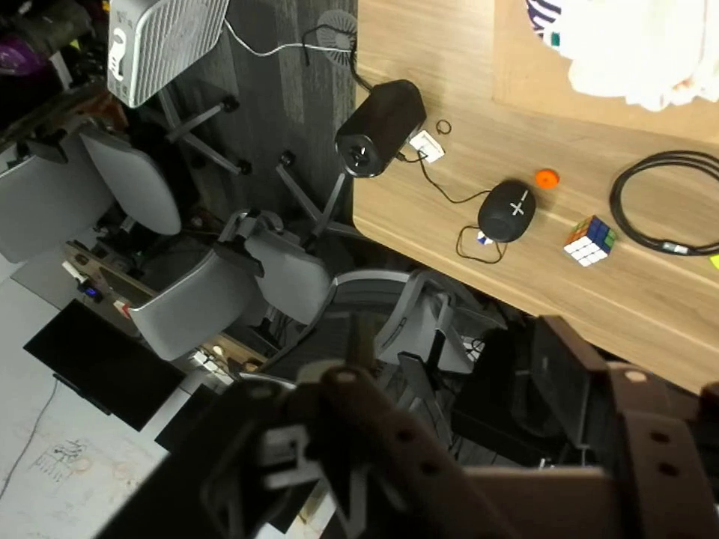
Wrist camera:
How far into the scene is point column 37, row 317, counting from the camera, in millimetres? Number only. 3607
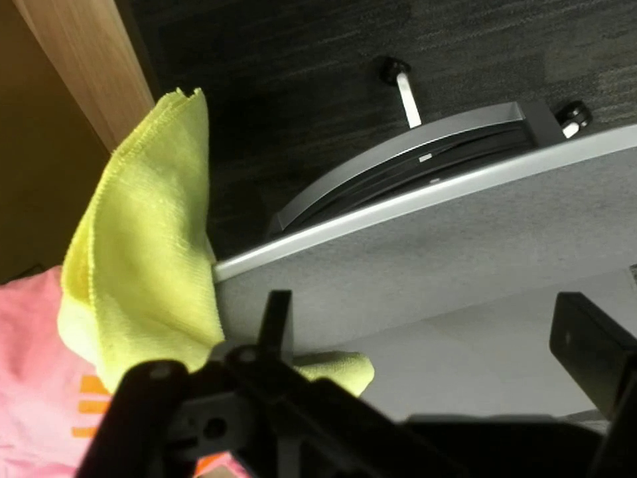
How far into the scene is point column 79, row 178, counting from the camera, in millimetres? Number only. 552
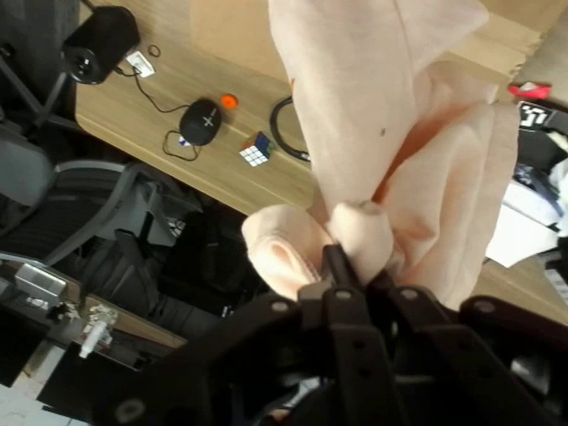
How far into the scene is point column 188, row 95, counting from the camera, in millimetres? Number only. 1192
